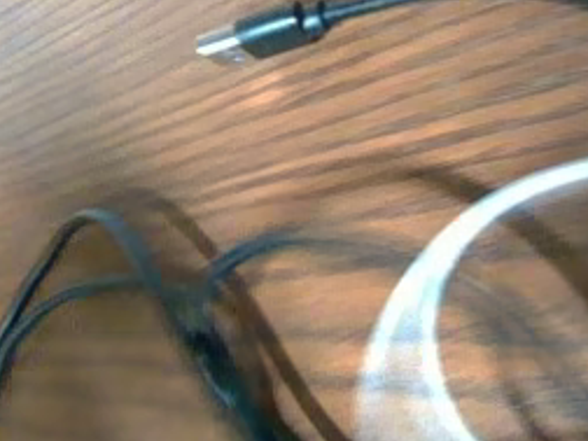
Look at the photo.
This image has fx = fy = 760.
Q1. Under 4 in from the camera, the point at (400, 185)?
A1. no

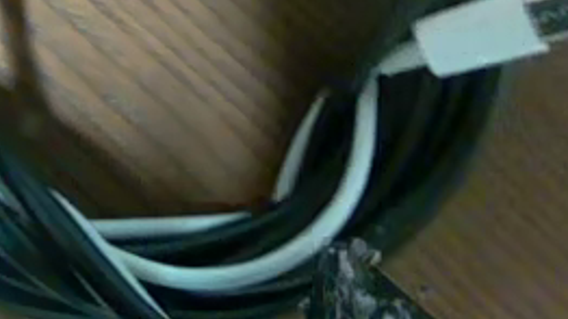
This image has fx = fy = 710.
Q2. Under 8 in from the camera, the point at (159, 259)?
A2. yes

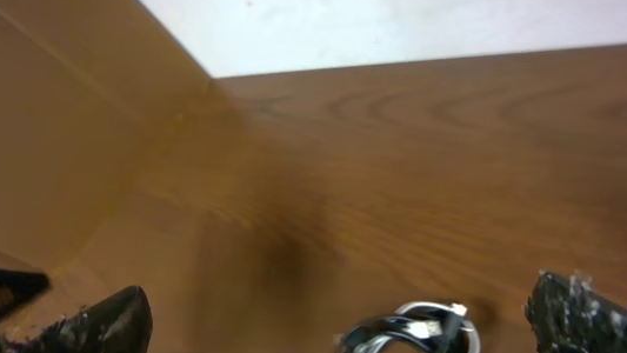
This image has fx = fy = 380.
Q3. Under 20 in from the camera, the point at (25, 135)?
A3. no

